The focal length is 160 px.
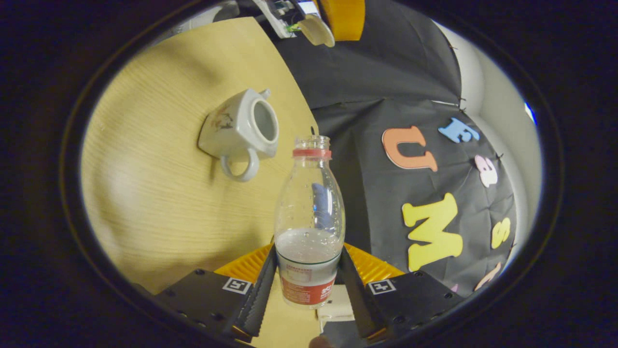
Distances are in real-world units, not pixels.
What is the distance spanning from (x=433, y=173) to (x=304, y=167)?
0.79 metres

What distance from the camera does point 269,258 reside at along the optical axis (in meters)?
0.10

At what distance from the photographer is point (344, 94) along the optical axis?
2.473 feet

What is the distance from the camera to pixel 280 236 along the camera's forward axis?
0.342 feet

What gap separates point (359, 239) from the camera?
573 mm

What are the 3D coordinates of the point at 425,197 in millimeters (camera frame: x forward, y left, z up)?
(555, -524, -44)

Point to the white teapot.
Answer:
(241, 128)

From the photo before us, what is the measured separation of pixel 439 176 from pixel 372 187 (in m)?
0.37

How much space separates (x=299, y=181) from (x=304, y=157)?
18mm

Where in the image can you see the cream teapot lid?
(316,30)

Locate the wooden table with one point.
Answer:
[159,208]

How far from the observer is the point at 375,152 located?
0.72 meters

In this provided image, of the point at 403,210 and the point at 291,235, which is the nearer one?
the point at 291,235

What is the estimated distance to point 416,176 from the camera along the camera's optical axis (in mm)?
614

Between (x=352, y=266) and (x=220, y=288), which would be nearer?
(x=220, y=288)

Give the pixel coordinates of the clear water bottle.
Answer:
(309, 208)

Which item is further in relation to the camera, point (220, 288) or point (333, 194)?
point (333, 194)

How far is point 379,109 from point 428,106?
0.39 metres

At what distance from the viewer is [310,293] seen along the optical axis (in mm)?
104

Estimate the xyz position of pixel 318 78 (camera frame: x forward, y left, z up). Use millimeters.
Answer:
(733, -76, 745)

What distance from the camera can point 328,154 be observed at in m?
0.10
